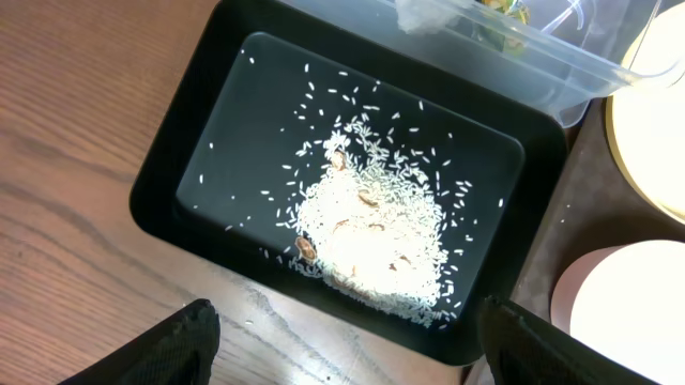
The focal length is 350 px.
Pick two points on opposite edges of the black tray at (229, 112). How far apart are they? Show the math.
True size ≈ 27.3 cm
Edges: (173, 100), (526, 253)
Size in pixels = sqrt((526 - 173)^2 + (253 - 100)^2) = 385 px
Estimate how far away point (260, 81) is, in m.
0.283
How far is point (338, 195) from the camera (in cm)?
27.8
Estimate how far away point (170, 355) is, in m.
0.076
